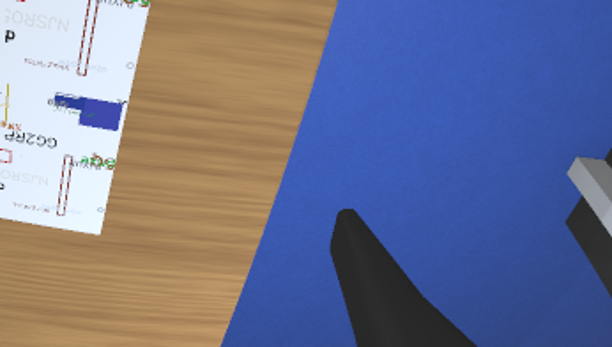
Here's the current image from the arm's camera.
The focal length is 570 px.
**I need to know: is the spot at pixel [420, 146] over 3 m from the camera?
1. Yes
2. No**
2

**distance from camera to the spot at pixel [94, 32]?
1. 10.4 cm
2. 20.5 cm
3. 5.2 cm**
2

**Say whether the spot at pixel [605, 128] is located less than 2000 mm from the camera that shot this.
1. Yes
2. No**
1

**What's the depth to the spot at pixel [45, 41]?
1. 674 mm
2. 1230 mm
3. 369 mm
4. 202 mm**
4

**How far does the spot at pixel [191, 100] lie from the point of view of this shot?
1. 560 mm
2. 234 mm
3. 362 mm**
2

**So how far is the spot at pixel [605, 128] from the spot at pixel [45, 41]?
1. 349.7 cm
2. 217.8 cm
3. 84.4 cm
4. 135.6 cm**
4

